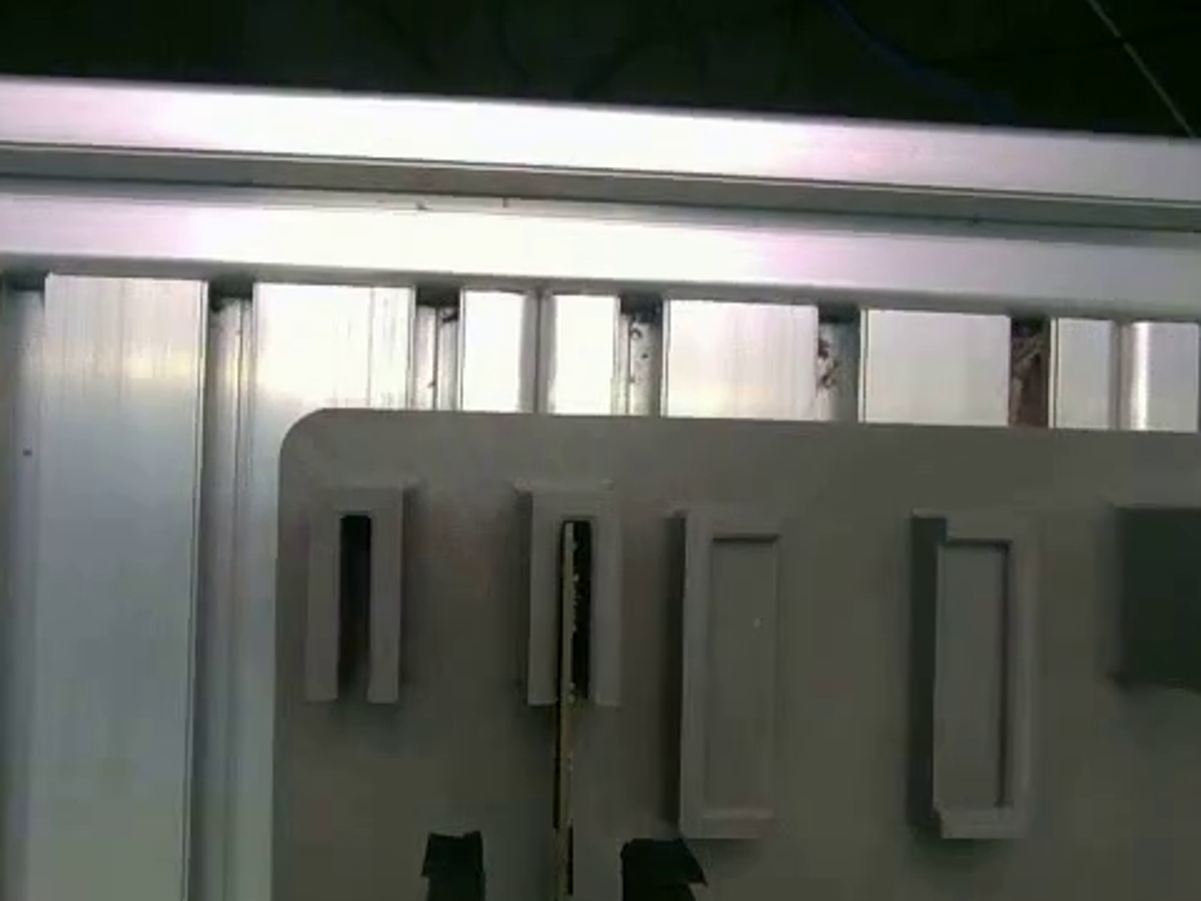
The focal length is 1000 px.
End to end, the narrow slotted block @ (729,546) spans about 0.06 metres.
